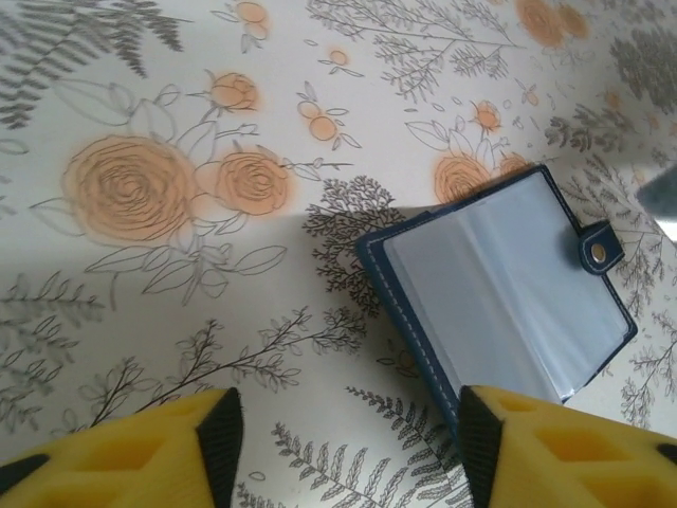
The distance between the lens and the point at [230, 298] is 6 inches.
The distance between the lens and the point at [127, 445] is 3 inches.
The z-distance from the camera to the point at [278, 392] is 5 inches.
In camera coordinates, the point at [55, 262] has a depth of 5 inches.
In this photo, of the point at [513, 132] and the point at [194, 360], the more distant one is the point at [513, 132].
